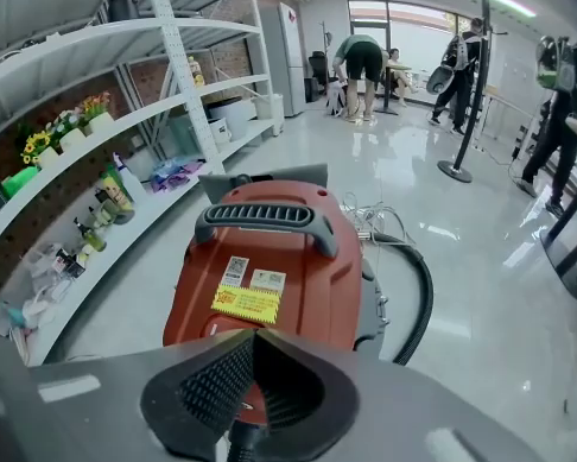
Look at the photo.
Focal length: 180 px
Which is more close to camera, the yellow label at x=246, y=302 or the point at x=238, y=143?
=> the yellow label at x=246, y=302
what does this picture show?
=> A wide-angle gripper view of a red and grey machine with a carry handle and a black hose, on a shiny floor in a room with white shelves and a few people.
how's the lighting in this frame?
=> It's bright, with overhead light and daylight from the windows reflecting off the glossy floor.
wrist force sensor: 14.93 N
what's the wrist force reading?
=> 14.93 N
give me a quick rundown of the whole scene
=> A red machine with a grey handle sits on a glossy light floor just past the dark gripper. White shelves with flowers, bottles and bags run along the brick wall on the left. In the back there are people, including one in a green top bending over, near large windows.
